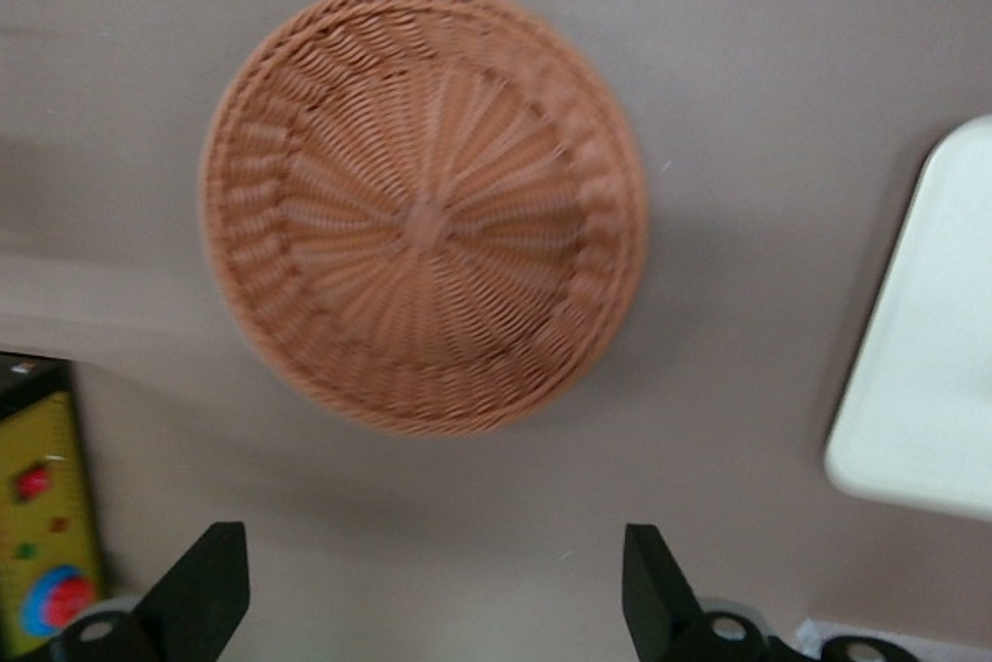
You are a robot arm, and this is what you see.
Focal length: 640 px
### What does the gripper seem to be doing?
Hovering open, holding nothing

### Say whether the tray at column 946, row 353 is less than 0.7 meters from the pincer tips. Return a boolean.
True

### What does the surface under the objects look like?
Plain, greyish-brown and smooth

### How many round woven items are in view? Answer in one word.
One

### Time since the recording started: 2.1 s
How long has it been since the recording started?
It has been 2.1 seconds since the recording started.

